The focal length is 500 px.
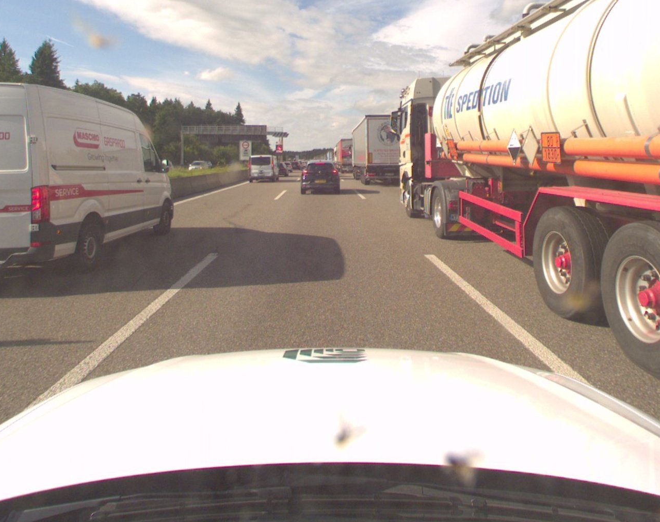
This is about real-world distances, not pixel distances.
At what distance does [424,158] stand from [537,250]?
7.33 m

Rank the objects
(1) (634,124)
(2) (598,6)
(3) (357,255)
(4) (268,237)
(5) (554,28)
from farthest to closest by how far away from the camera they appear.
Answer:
(4) (268,237)
(3) (357,255)
(5) (554,28)
(2) (598,6)
(1) (634,124)

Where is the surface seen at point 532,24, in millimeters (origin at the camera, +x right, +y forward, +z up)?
(2890, 6701, 3317)

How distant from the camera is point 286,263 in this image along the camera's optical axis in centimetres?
754

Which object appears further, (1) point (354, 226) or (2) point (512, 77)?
(1) point (354, 226)

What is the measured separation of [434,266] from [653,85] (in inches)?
158

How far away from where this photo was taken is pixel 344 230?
10.8m

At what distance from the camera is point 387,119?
88.4ft

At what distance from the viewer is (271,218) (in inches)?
530

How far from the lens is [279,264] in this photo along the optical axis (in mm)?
7510

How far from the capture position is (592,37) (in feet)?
13.8

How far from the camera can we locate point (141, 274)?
6933 mm

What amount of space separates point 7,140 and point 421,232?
7.35 meters

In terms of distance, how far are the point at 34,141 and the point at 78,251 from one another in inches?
63.3

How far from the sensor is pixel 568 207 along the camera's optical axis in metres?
4.83

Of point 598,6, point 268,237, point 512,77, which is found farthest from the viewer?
point 268,237

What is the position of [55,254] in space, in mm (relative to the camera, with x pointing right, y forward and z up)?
(-3330, 6093, 91)

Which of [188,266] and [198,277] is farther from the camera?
[188,266]

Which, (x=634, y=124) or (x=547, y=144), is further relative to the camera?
(x=547, y=144)

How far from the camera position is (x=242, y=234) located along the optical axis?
34.4 feet

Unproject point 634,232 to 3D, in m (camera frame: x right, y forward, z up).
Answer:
(2.19, 3.69, 0.22)

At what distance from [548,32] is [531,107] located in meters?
0.94

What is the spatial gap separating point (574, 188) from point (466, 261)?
2.97 meters
